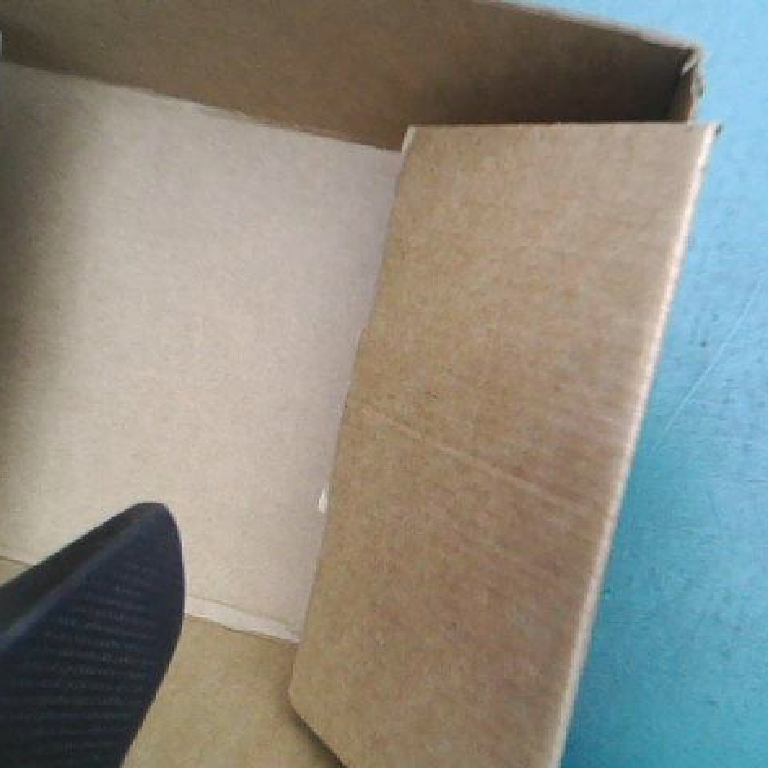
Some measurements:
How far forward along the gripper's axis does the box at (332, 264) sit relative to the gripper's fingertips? Along where the gripper points, the separation between its tips and the box at (332, 264) is 176 mm.
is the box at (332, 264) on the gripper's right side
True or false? False.
